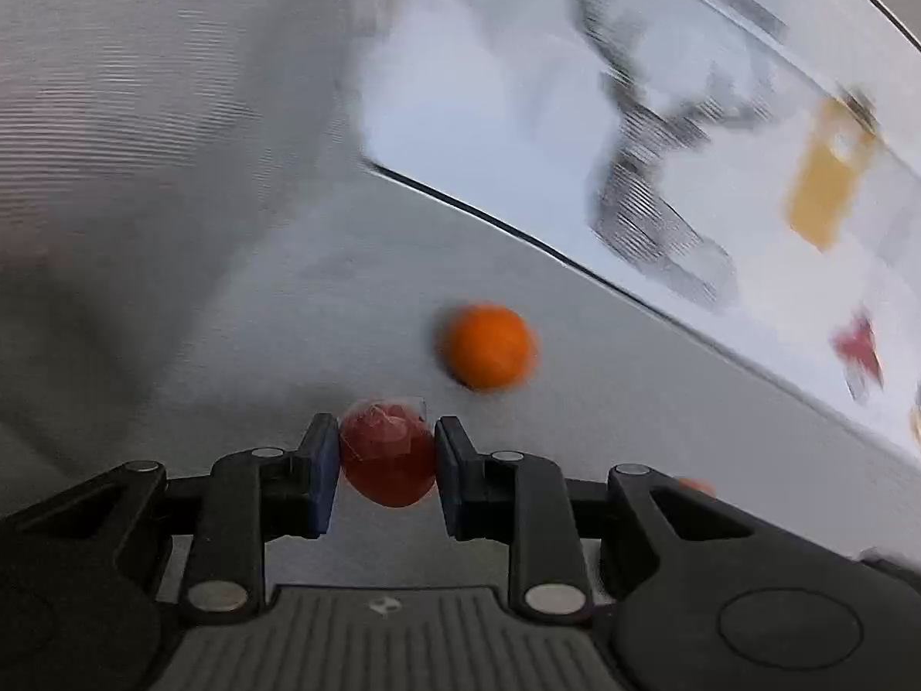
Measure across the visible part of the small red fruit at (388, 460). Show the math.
Actual size ≈ 2.9 cm
Edges: (385, 401), (391, 508)
Size in pixels = √((391 - 385)² + (508 - 401)²) = 107 px
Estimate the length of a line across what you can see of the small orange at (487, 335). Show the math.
Actual size ≈ 3.6 cm
Edges: (487, 304), (487, 392)
Size in pixels = 392 - 304 = 88 px
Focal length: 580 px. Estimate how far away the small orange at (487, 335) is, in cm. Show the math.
Depth = focal length · actual size / size in pixels = 580 · 3.6 / 88 = 23.7 cm
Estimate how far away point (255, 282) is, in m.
0.233
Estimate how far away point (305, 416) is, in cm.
21.5
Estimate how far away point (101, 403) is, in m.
0.156
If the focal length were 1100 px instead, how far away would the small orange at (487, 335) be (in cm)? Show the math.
Depth = focal length · actual size / size in pixels = 1100 · 3.6 / 88 = 45.0 cm
